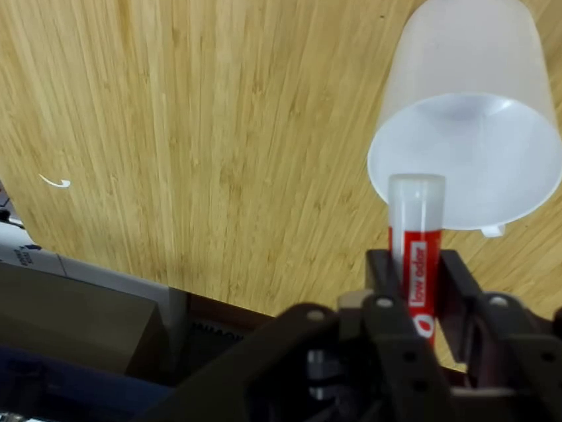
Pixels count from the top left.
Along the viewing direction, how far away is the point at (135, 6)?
10.6 inches

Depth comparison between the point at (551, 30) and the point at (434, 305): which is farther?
the point at (551, 30)

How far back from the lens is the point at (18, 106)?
14.1 inches

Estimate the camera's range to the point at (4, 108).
14.3 inches

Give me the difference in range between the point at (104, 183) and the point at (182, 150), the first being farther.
2.1 inches

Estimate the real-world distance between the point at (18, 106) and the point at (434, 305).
12.7 inches

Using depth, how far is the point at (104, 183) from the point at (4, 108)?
3.3 inches

